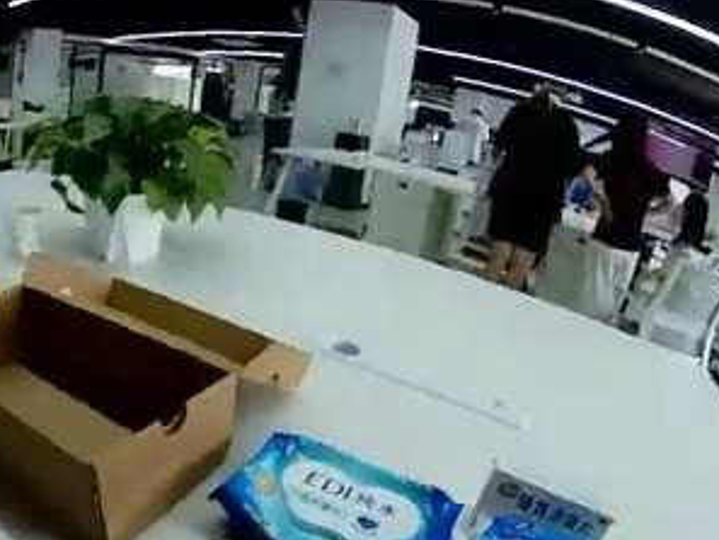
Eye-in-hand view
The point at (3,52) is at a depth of 505 cm.
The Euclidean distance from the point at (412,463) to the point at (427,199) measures 305 cm.
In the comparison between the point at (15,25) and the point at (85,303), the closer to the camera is the point at (85,303).
